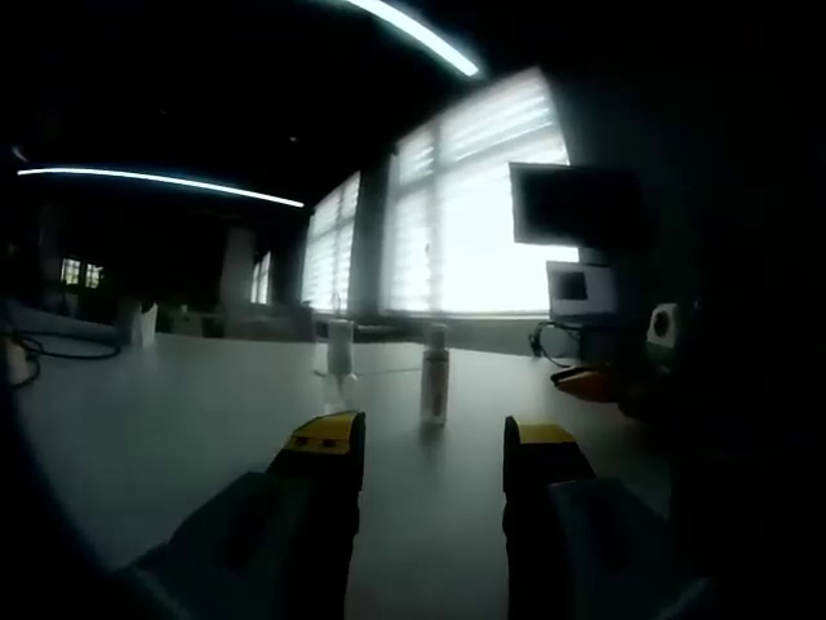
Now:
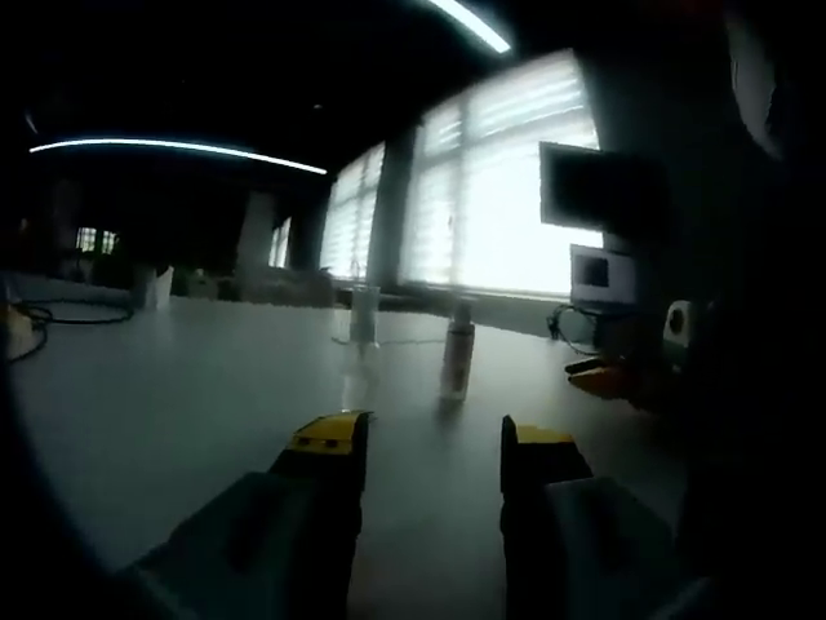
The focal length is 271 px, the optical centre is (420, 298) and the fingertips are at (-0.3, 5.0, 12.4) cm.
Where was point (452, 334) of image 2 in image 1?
[427, 361]
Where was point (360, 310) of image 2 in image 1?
[336, 342]
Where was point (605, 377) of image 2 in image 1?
[594, 381]
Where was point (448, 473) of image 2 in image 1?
[433, 492]
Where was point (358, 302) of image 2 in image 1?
[333, 335]
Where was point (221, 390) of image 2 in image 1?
[210, 423]
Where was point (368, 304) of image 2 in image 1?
[344, 336]
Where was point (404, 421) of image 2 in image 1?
[387, 447]
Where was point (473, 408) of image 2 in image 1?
[455, 430]
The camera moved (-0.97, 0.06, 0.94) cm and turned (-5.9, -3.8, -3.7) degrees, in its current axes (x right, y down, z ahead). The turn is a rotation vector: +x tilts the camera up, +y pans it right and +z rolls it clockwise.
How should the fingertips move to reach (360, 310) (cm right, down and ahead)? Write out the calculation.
Same point in image 1: (336, 342)
Lens distortion: small
Corrected for the turn = (336, 342) rotated by (5.9, 3.8, 3.7) degrees = (354, 308)
Disparity in x = 354 - 360 = -6 px, too small to triangulate
Depth ≈ 23.6 cm
Right of the camera = (x - centre x) × depth / focal length = (360 - 420) × 23.6 / 271 = -5.2 cm
Down from the camera = (y - centre y) × depth / focal length = (310 - 298) × 23.6 / 271 = 1.0 cm
From the fingertips = (right, down, depth) - fingertips = (-5.2, 1.0, 23.6) - (-0.3, 5.0, 12.4) = (-4.9, -4.0, 11.2) cm
Between the fingers? no
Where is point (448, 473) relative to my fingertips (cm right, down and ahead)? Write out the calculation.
Same point in image 1: (433, 492)
Lens distortion: too large to triangulate
Depth ≈ 16.0 cm
Right of the camera ≈ 1.9 cm
Down from the camera ≈ 12.3 cm
From the fingertips = (right, down, depth) - fingertips = (1.9, 12.3, 16.0) - (-0.3, 5.0, 12.4) = (2.2, 7.3, 3.6) cm
Between the fingers? no
